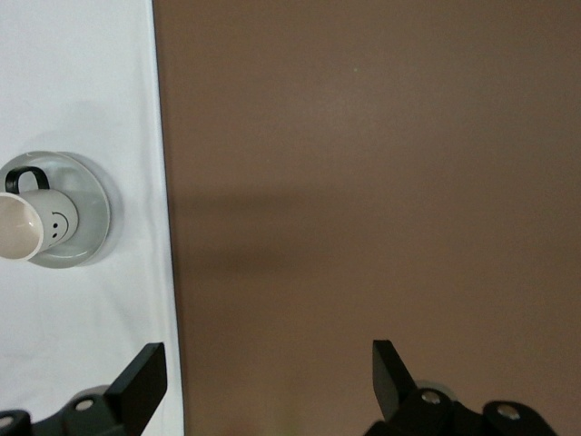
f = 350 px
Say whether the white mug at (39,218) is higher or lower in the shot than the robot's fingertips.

Higher

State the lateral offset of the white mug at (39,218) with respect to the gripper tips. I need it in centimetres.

Left: 32.4 centimetres

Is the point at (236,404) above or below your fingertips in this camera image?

Below

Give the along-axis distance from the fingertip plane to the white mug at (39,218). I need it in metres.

0.308 metres

